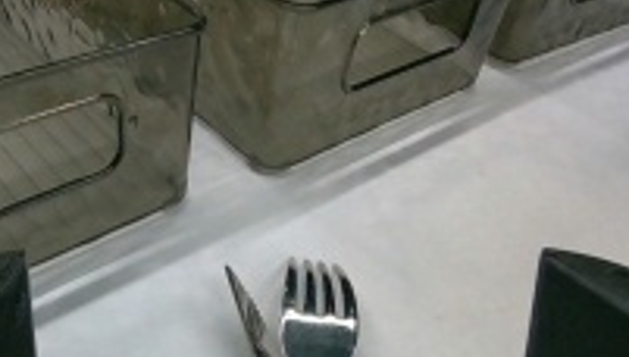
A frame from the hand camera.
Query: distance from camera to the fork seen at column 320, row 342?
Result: 21.0 centimetres
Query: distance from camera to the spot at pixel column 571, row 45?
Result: 43.3 centimetres
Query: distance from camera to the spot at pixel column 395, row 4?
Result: 27.9 centimetres
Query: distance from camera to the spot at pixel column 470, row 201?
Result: 30.1 centimetres
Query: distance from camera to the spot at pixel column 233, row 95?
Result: 28.1 centimetres
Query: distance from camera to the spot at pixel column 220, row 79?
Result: 28.5 centimetres
